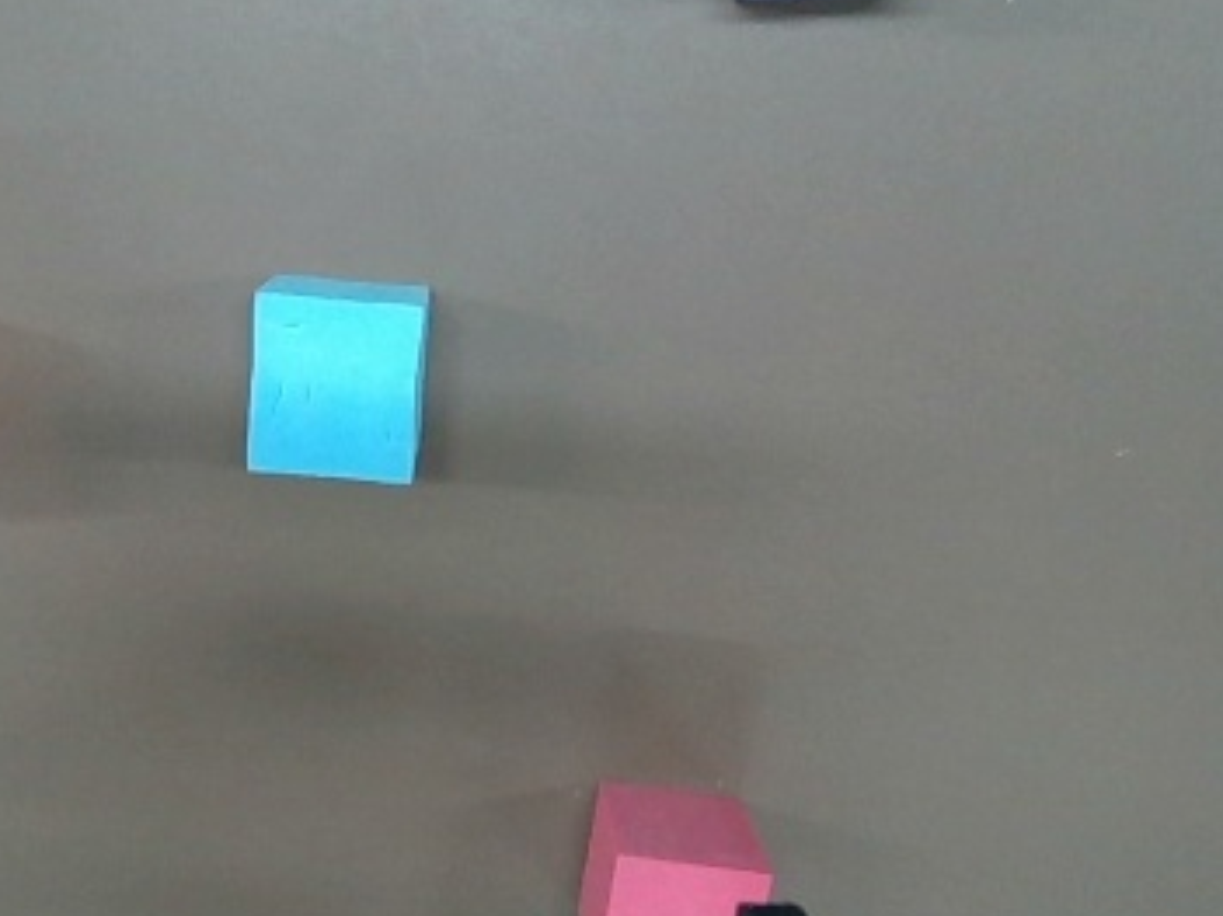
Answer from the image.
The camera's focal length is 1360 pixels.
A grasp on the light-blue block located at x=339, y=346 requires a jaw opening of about 5.8 centimeters.
